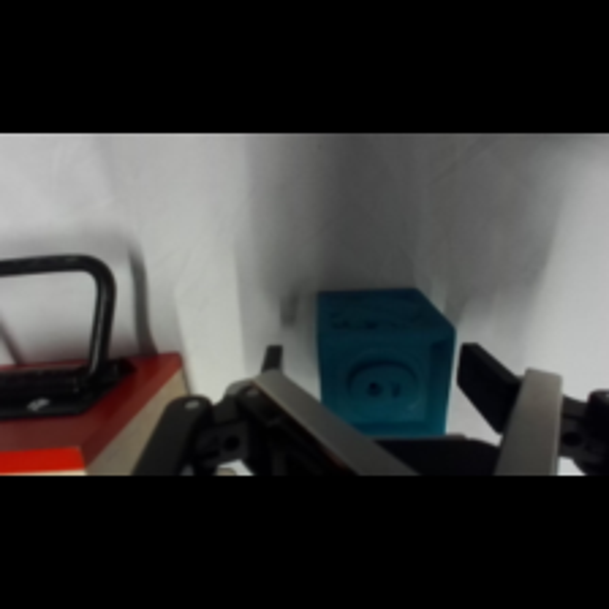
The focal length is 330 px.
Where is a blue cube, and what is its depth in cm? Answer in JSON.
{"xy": [384, 357], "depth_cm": 13.4}
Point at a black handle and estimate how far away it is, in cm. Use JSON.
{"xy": [104, 281], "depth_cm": 14.2}
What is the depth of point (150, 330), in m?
0.181
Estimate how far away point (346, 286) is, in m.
0.168
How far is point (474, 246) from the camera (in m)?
0.159
